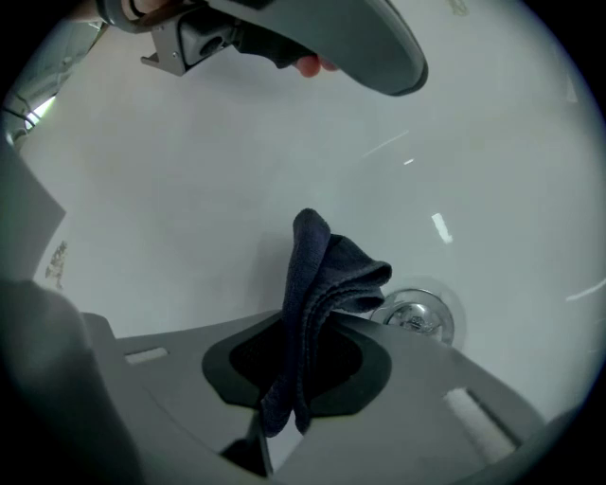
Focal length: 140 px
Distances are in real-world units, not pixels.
Input: What's the spatial distance between point <305, 332> and point <321, 310>?
Output: 16mm
Input: From the camera, how far is point <321, 310>?
Output: 82mm
Input: What's the camera's distance to point <377, 274>?
Output: 95mm
Input: If I'm looking through this camera, how far away is point <305, 332>?
Output: 76mm
